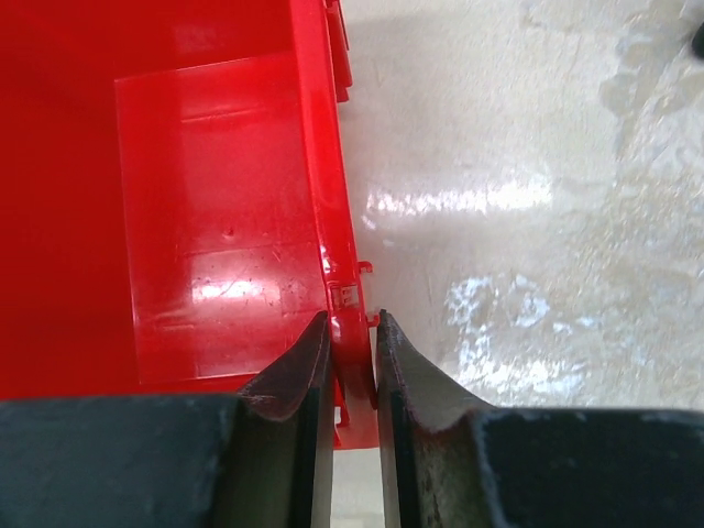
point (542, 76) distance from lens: 19.8 cm
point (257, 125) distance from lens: 20.3 cm
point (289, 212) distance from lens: 20.4 cm
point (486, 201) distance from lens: 20.3 cm
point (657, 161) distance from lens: 19.8 cm
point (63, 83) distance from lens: 17.5 cm
